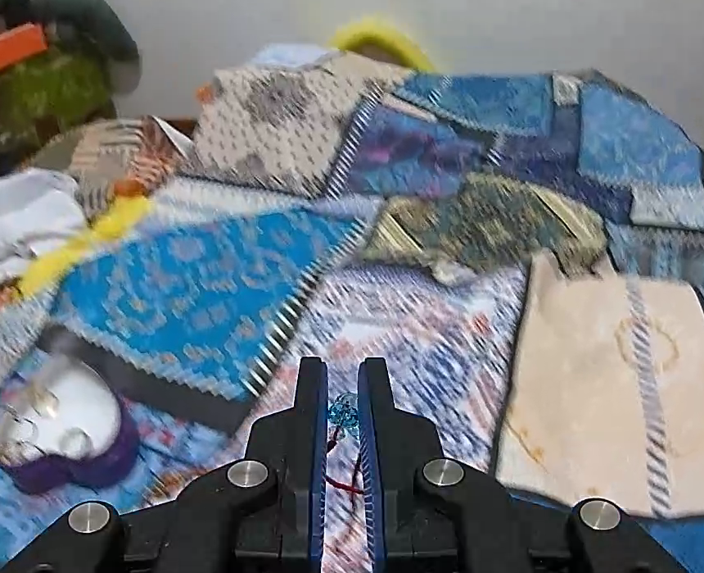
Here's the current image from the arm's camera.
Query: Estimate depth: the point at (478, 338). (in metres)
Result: 0.302 m
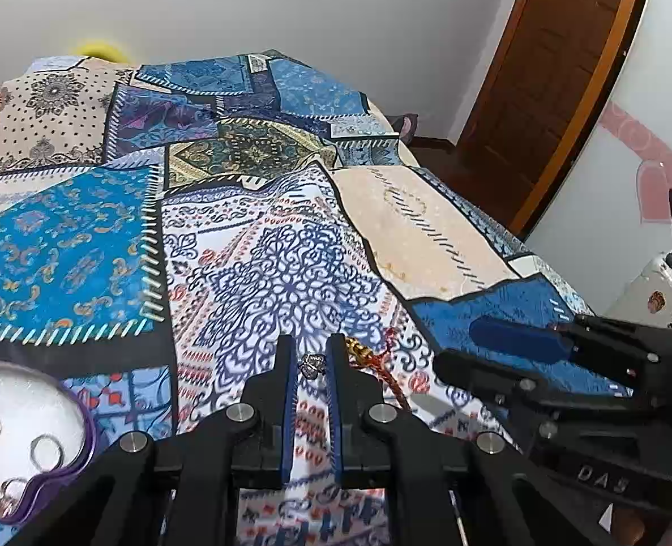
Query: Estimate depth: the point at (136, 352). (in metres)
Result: 0.199 m
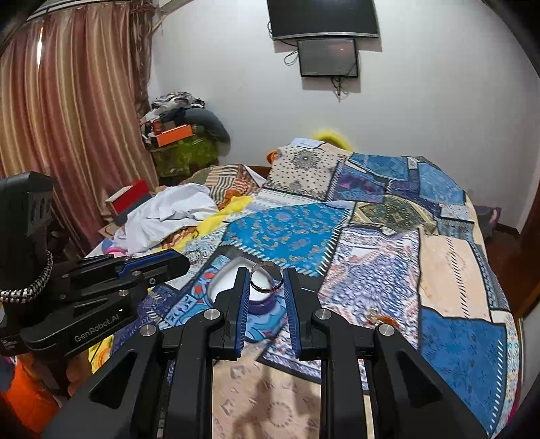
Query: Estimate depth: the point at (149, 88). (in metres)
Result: 1.590 m
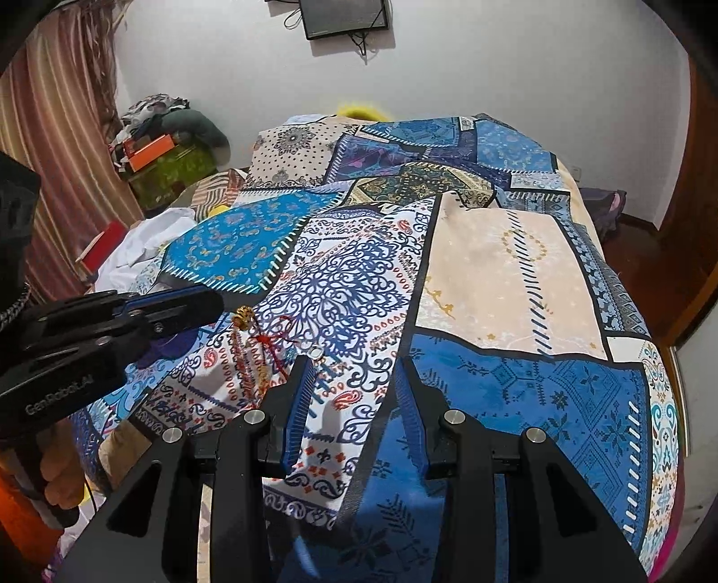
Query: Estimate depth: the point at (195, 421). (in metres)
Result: 0.145 m
